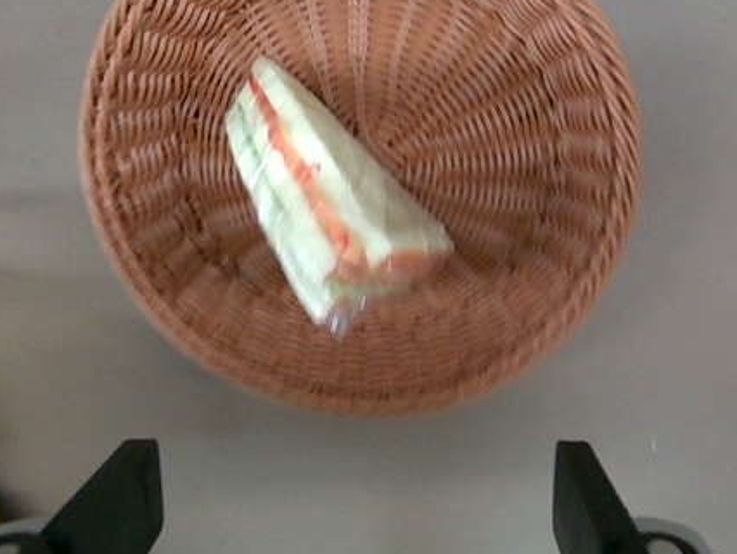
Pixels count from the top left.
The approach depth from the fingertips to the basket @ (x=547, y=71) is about 22 cm.
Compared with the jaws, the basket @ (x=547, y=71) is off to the right.
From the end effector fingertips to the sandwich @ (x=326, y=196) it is 16 cm.
